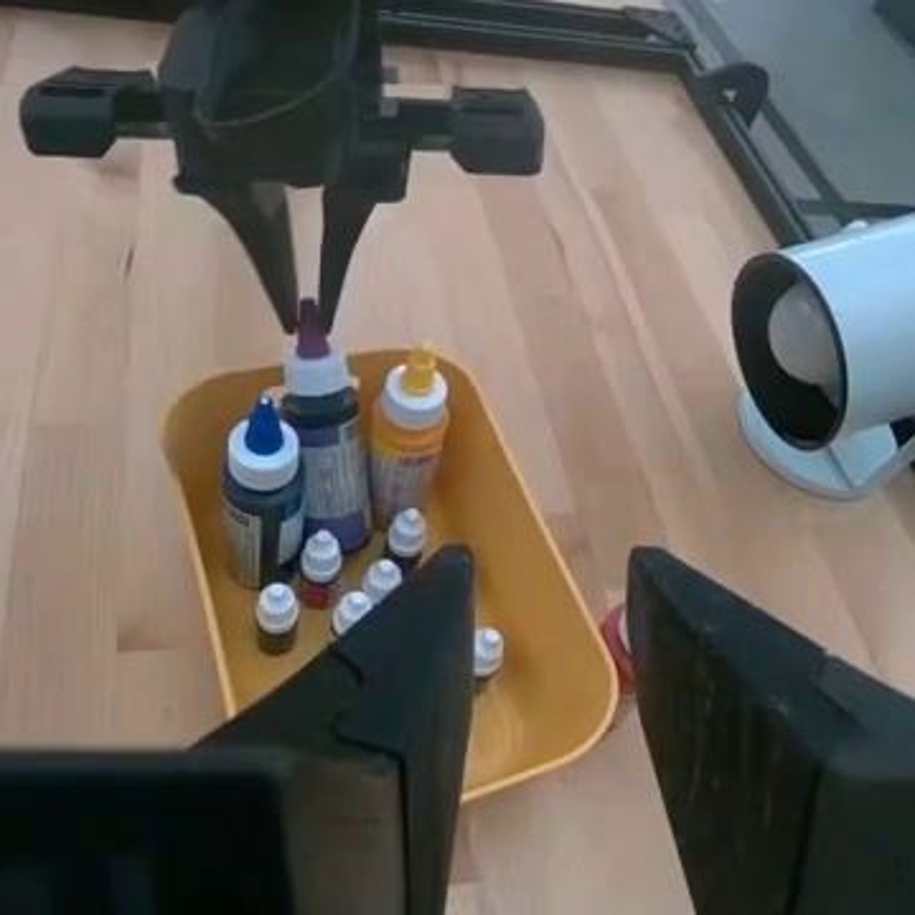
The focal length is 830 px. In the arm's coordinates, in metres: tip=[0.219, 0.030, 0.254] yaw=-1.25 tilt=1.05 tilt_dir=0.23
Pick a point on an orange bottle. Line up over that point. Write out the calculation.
Orange bottle: pixel (413, 405)
Spot straight below the gripper: below the picture
Error right in the picture ≈ -0.012 m
Error up in the picture ≈ 0.189 m
Picture right, in the arm's axes = (cos(yaw), sin(yaw)) = (cos(-1.25), sin(-1.25)) = (0.315, -0.949)
Picture up, in the arm's axes = (-sin(yaw), cos(yaw)) = (0.949, 0.315)
Move = error right * picture right + error up * picture up = -0.012 * (0.315, -0.949) + 0.189 * (0.949, 0.315) = (0.176, 0.071) m
New position = tip + move = (0.219, 0.030) + (0.176, 0.071) = (0.395, 0.101) m
Length of the move = sqrt(0.176^2 + 0.071^2) = 0.190 m
Lined up already (within 0.02 m)? 0.190 >= 0.02, so no
